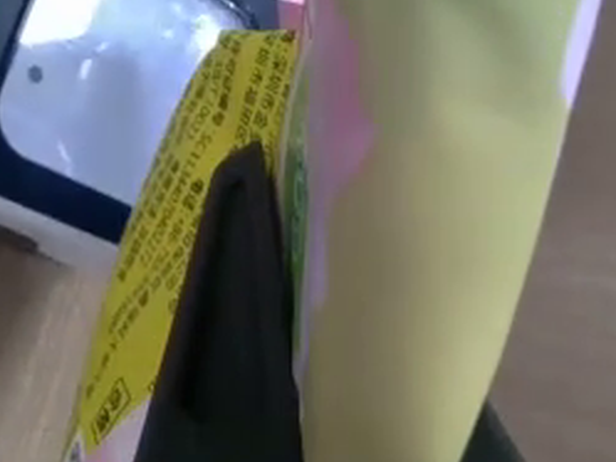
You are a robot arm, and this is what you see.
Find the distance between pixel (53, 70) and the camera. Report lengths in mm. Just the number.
200
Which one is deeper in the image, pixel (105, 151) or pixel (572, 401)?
pixel (572, 401)
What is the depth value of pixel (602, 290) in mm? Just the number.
393
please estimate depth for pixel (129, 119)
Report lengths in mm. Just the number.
220
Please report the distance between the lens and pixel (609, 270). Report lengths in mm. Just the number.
394
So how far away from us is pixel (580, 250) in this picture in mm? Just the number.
404
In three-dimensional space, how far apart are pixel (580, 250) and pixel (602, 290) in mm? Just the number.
22
